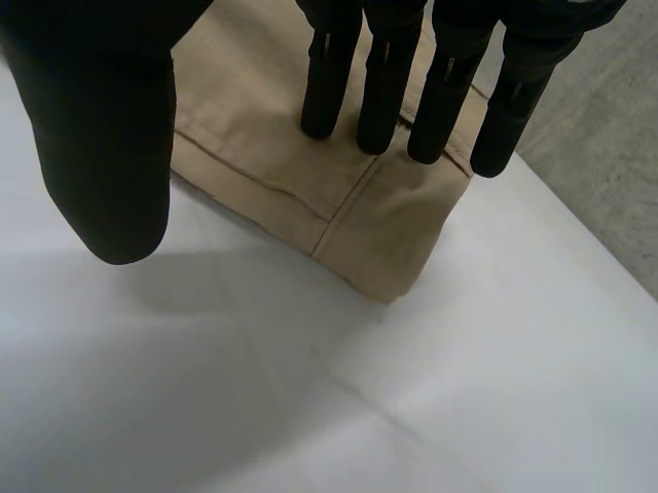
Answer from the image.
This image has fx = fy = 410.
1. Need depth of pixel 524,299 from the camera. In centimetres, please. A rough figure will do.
26
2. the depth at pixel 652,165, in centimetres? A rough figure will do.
48
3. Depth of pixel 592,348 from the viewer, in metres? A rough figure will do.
0.27
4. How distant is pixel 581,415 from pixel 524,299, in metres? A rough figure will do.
0.07
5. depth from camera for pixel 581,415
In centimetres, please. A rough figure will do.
20
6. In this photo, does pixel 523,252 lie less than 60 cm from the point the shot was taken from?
Yes.
